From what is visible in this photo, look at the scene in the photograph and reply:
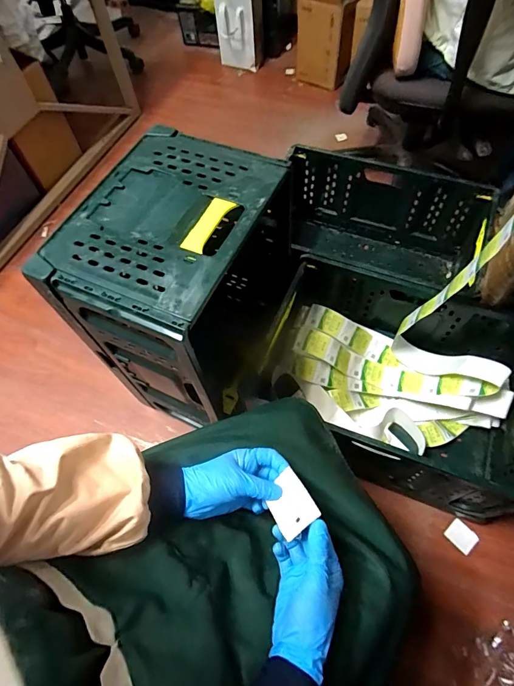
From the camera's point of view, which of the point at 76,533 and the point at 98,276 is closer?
the point at 76,533

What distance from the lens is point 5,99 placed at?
1.20 m

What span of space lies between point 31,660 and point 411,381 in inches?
36.57

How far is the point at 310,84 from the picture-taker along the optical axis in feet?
5.58

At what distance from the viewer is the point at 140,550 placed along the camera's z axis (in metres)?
0.42

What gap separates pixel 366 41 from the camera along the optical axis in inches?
40.28

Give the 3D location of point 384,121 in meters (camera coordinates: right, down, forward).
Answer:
(0.501, -0.872, 1.529)

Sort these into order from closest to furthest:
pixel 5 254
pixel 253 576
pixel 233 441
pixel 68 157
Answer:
pixel 253 576
pixel 233 441
pixel 5 254
pixel 68 157

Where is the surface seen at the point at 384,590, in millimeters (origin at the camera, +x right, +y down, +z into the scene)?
(153, 298, 467)

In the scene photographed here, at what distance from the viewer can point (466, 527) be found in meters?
0.90

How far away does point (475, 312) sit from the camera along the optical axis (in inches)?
34.57

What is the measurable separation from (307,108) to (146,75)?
0.91 meters

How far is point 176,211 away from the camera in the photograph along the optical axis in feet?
2.12

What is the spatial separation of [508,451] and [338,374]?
0.42 metres

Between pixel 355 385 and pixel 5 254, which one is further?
pixel 5 254

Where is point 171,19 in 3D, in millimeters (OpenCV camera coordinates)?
(-450, -1694, 2033)

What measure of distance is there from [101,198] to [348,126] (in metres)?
1.27

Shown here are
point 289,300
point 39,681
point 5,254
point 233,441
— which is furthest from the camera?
point 5,254

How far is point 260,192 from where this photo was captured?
64.0 centimetres

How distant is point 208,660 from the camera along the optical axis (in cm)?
35.0

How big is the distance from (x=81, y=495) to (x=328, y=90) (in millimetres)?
1863

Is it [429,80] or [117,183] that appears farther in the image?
[429,80]

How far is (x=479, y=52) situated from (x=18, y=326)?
145.8 cm
